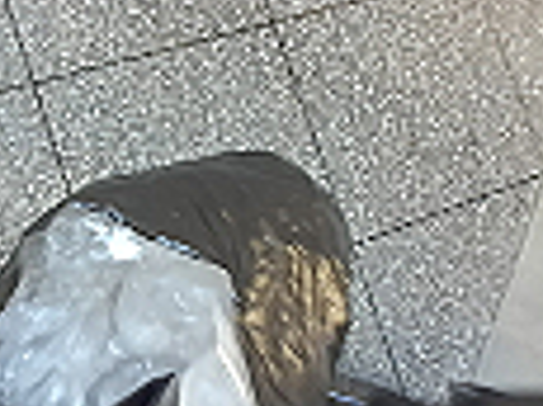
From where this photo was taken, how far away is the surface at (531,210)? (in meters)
1.14 meters
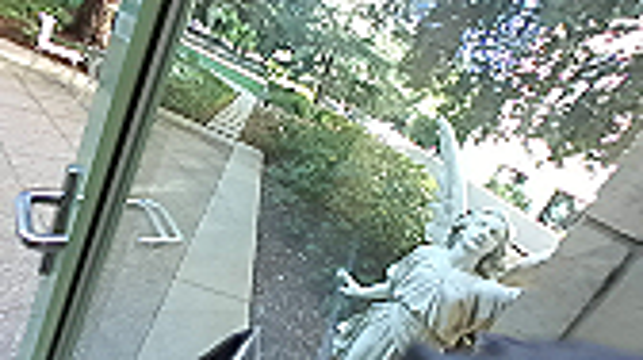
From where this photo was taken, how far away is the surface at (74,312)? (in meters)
0.78 meters
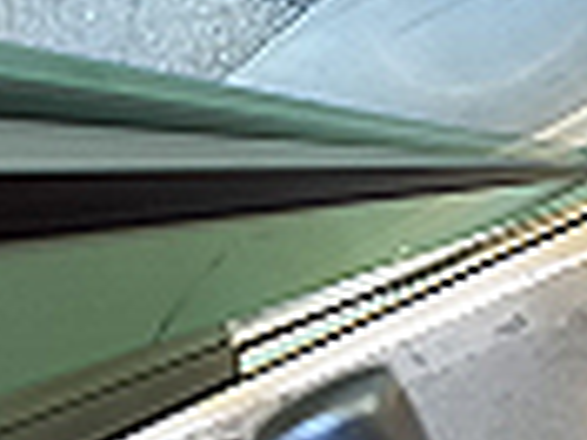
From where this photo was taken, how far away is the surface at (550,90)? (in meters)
0.96 meters
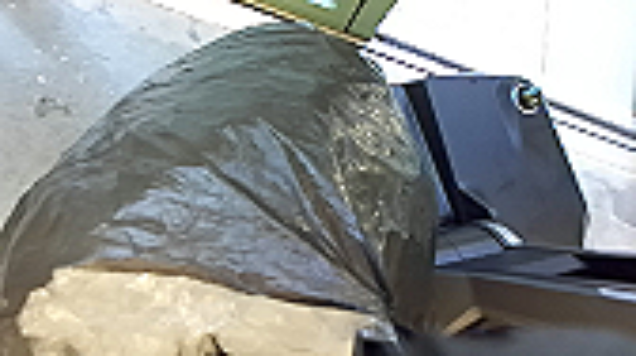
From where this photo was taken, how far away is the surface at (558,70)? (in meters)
1.04 meters
